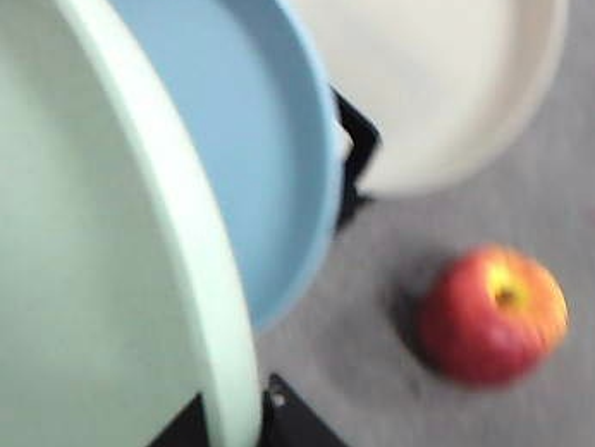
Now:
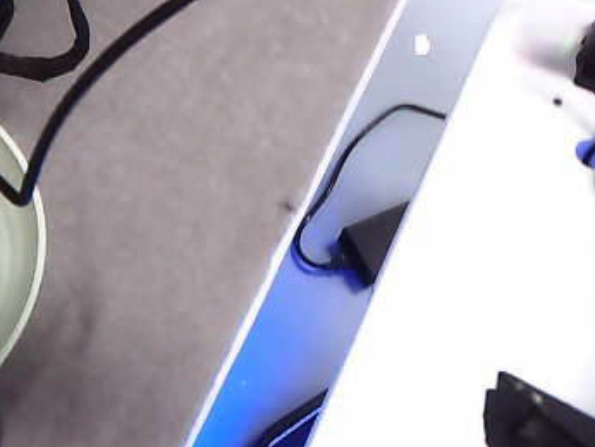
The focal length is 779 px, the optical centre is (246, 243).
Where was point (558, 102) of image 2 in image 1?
out of view
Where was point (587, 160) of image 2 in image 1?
out of view
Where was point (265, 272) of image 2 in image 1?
out of view
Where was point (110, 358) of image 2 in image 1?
out of view
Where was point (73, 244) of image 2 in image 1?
out of view
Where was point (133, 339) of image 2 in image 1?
out of view
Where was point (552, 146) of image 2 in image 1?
out of view
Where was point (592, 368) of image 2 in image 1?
out of view
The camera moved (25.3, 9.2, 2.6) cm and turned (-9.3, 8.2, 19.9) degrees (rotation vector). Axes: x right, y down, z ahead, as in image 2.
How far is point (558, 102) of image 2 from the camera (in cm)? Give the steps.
Match in image 1: out of view, so can't triangulate
Depth ≈ 44.8 cm
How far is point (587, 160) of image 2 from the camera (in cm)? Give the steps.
Match in image 1: out of view, so can't triangulate
Depth ≈ 43.1 cm
